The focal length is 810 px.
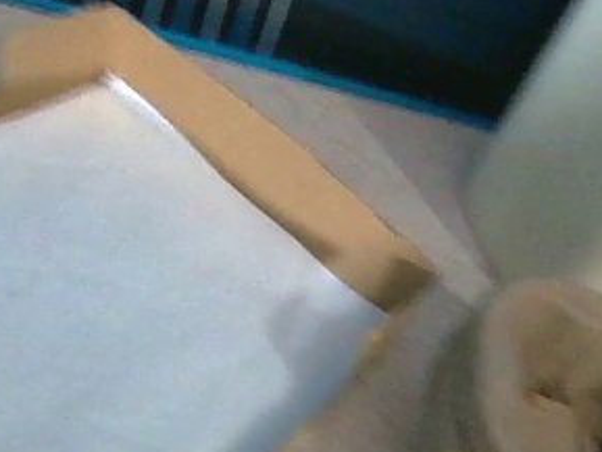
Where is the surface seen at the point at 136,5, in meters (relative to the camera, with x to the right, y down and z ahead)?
(-0.100, -0.135, 0.509)

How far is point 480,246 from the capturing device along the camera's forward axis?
462 millimetres

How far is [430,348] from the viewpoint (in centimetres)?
40.1

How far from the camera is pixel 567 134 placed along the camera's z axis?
39.6cm

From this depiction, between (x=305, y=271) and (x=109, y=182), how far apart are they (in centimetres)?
10.3

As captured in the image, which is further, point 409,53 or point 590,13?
point 409,53

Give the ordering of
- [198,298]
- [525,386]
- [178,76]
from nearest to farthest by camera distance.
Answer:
[525,386], [198,298], [178,76]

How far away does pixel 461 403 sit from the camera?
11.39 inches

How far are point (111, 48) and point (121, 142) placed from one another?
0.05 metres

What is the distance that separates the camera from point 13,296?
0.34 m

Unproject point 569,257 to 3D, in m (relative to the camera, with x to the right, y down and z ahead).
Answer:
(0.135, 0.016, 0.401)

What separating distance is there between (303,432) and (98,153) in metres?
0.17

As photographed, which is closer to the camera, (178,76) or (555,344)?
(555,344)

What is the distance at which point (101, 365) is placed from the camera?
1.073 feet

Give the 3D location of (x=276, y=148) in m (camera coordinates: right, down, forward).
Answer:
(-0.011, -0.036, 0.388)

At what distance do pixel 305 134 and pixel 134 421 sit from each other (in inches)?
8.67

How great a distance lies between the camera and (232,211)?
40.4 centimetres

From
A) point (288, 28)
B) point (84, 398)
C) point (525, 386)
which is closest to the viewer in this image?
point (84, 398)

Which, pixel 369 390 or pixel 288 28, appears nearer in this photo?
pixel 369 390

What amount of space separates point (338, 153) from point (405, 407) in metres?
0.17

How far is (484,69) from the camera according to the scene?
0.55 metres

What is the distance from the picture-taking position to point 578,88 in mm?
389

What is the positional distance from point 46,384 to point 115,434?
33mm
